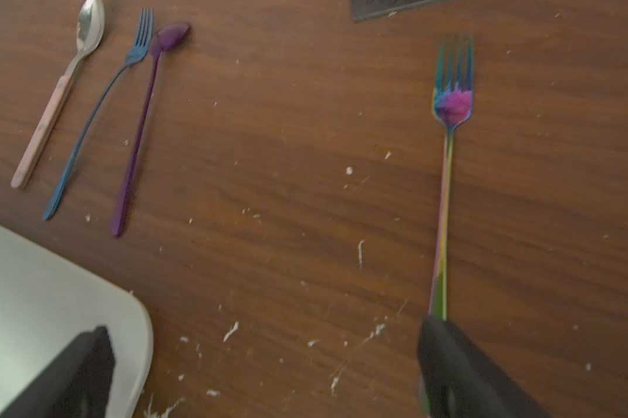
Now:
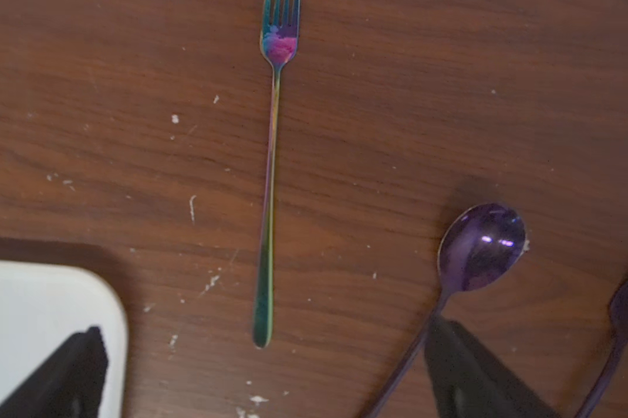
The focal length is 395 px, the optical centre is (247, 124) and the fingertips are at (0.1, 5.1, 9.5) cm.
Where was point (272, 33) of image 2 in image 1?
[446, 90]
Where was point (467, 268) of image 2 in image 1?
out of view
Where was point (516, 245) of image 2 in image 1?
out of view
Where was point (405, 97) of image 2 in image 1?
[614, 157]
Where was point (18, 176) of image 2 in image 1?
[222, 207]
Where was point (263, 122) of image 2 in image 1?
[434, 176]
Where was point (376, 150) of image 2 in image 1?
[578, 214]
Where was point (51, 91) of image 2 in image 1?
[253, 146]
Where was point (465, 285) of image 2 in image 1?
out of view
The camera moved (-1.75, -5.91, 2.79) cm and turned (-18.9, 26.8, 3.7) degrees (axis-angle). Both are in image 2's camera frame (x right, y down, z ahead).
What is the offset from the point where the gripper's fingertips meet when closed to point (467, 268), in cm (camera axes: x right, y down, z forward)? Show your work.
In image 1: out of view, so can't triangulate
Depth by eye ≈ 22.1 cm
Right of the camera ≈ 12.3 cm
Down from the camera ≈ 7.5 cm
From the fingertips = (right, down, depth) - fingertips = (12.3, 7.5, 22.1) - (0.1, 5.1, 9.5) = (12.2, 2.4, 12.6) cm
Would closing now pinch that exact spot? no
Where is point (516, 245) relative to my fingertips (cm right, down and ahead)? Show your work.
In image 1: out of view, so can't triangulate
Depth by eye ≈ 21.8 cm
Right of the camera ≈ 14.8 cm
Down from the camera ≈ 6.2 cm
From the fingertips = (right, down, depth) - fingertips = (14.8, 6.2, 21.8) - (0.1, 5.1, 9.5) = (14.7, 1.1, 12.3) cm
Would closing now pinch that exact spot? no
